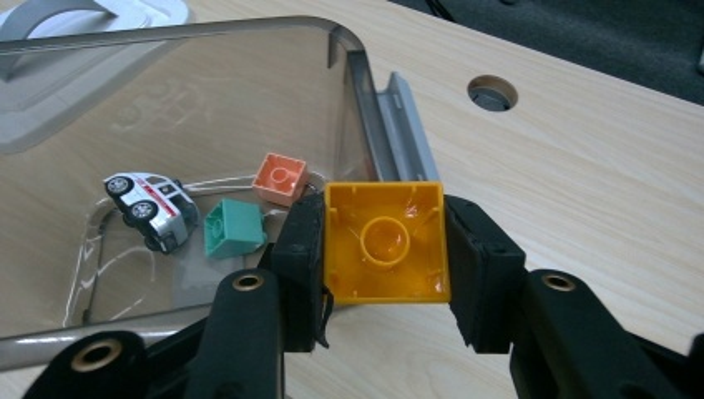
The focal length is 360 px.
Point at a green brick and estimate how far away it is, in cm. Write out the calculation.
Location: (233, 228)
Endpoints: (205, 228), (263, 228)
Apparent span = 263 − 205 = 58 px
Actual span ≈ 4.3 cm
Depth = focal length × actual span / apparent span = 360 × 4.3 / 58 = 26.7 cm
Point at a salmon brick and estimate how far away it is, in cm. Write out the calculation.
Location: (283, 177)
Endpoints: (269, 202), (292, 158)
Apparent span = √((292 − 269)² + (202 − 158)²) = 50 px
Actual span ≈ 3.8 cm
Depth = focal length × actual span / apparent span = 360 × 3.8 / 50 = 27.4 cm
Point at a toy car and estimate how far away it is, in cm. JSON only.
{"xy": [151, 208], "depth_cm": 23.7}
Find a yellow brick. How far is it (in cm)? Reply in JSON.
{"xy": [387, 243], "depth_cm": 9.7}
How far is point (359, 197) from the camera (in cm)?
10.0
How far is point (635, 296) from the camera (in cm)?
25.8
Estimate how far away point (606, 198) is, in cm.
29.7
